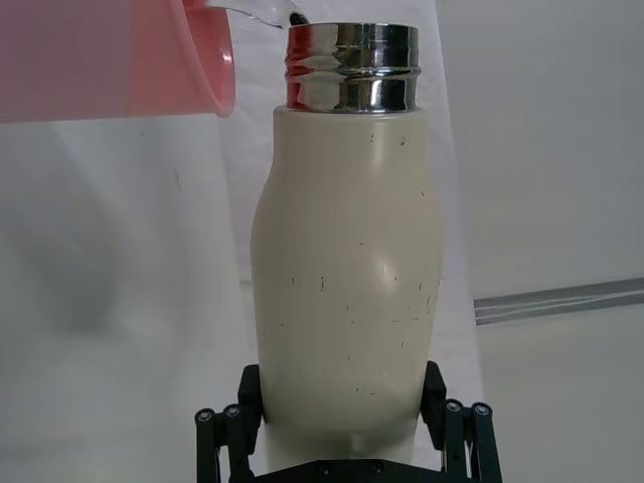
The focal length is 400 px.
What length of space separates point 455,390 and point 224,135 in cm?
48.1

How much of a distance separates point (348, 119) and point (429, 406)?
4.25 inches

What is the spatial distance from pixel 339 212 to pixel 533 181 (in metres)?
0.69

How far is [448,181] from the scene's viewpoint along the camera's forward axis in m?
0.55

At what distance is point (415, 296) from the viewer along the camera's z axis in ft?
0.40

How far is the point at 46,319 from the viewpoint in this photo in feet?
0.50

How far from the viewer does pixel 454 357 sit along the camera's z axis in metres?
0.56

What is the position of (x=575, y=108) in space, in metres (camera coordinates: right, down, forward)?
(0.415, -0.233, 0.653)

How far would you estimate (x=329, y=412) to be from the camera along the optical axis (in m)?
0.14

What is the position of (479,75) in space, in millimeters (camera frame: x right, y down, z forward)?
(249, -278, 636)

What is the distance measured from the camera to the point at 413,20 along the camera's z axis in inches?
21.22

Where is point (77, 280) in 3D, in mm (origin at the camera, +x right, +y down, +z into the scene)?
(-111, 14, 176)

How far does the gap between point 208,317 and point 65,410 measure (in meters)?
0.19

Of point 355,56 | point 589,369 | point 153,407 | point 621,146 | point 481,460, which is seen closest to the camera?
point 355,56

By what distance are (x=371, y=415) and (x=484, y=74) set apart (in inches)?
25.55

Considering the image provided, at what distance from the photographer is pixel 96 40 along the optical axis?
96mm

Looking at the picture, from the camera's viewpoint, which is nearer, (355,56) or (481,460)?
(355,56)

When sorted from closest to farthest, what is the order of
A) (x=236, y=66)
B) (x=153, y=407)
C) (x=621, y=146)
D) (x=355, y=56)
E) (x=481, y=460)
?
1. (x=355, y=56)
2. (x=481, y=460)
3. (x=153, y=407)
4. (x=236, y=66)
5. (x=621, y=146)

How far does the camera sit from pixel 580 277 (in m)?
0.72

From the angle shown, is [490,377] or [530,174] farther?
[490,377]

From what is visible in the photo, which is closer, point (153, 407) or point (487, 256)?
point (153, 407)

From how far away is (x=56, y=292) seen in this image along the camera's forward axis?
0.527ft

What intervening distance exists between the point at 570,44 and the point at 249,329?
2.182 feet
